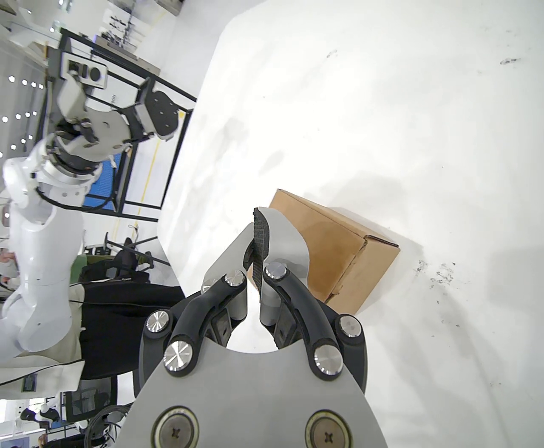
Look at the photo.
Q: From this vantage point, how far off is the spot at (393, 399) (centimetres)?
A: about 14.9 centimetres
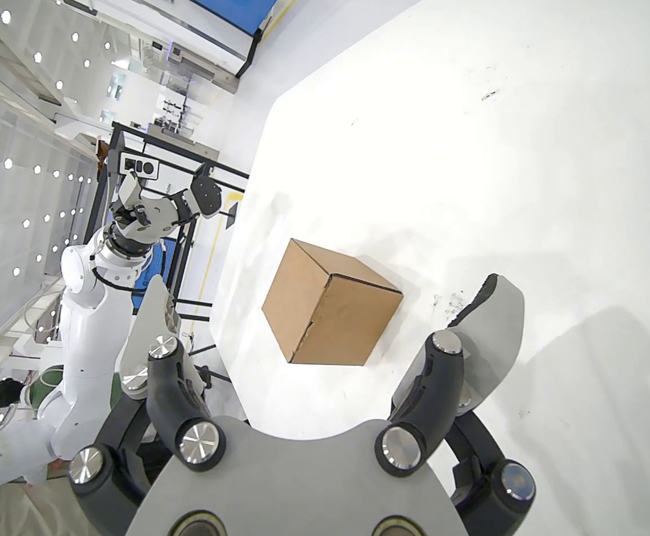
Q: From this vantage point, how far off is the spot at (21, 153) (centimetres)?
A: about 349.6 centimetres
